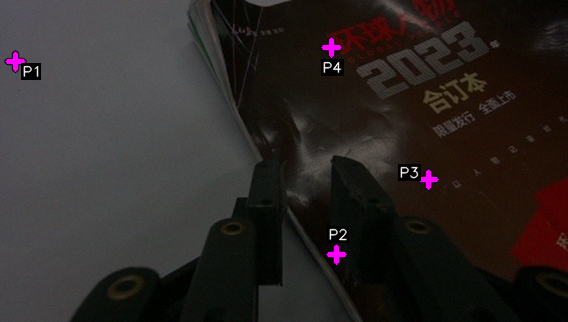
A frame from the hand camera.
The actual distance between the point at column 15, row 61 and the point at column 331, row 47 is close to 6 inches.
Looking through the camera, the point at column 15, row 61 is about 5 inches away.
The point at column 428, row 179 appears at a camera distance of 5 inches.
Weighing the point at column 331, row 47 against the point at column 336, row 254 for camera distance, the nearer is the point at column 336, row 254.
